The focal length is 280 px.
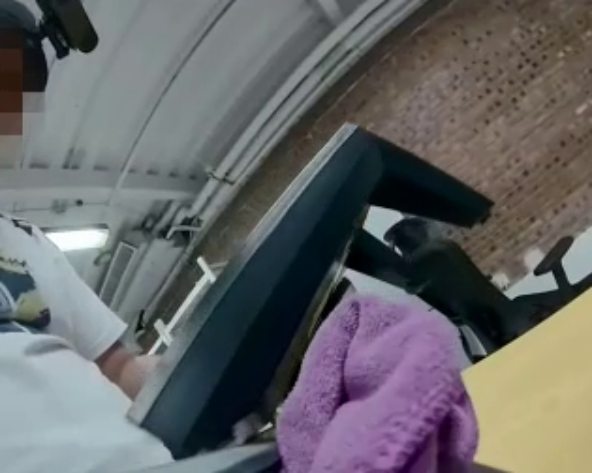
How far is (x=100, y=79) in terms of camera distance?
149.7cm

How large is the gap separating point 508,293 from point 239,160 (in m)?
2.27

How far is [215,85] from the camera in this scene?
2099mm

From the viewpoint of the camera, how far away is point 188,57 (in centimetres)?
171.9

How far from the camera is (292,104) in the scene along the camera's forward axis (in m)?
2.14

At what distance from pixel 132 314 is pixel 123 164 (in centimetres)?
194.3

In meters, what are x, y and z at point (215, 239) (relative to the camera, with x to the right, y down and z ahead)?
(-0.805, 0.014, 2.873)

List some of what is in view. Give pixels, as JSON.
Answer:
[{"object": "slanted phone", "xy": [265, 301]}, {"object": "cloth", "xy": [369, 453]}]

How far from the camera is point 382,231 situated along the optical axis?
60.46 inches

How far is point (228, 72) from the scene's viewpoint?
206.8 centimetres

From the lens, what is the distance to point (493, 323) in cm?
87.0

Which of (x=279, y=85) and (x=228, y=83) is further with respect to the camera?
(x=279, y=85)

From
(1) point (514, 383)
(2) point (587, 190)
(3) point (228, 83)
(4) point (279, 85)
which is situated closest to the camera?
(1) point (514, 383)

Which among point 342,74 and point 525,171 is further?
point 342,74

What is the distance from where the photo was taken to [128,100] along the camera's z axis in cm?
173.4

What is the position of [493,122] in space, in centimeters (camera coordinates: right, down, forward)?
(132.3, -85.6, 172.8)

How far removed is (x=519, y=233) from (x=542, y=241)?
17.0cm

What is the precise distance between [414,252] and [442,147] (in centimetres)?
129.6
